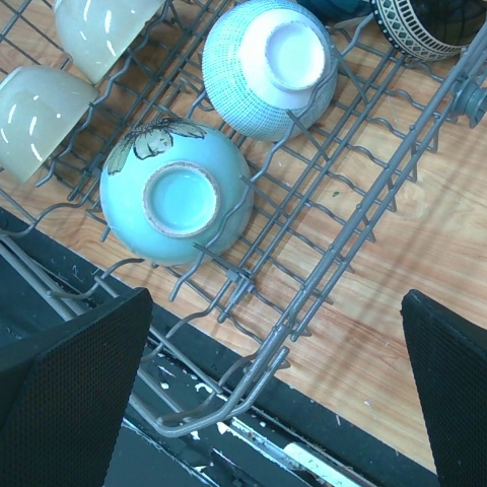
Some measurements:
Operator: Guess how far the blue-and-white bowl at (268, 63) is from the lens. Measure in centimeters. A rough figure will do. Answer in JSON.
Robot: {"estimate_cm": 30}
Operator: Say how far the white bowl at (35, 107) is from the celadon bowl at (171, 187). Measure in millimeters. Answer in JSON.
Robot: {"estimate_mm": 173}
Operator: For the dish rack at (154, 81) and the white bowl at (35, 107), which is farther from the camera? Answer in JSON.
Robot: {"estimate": "dish rack"}
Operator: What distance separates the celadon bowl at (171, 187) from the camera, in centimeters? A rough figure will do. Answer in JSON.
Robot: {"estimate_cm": 30}
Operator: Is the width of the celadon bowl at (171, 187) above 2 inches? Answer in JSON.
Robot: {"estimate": true}
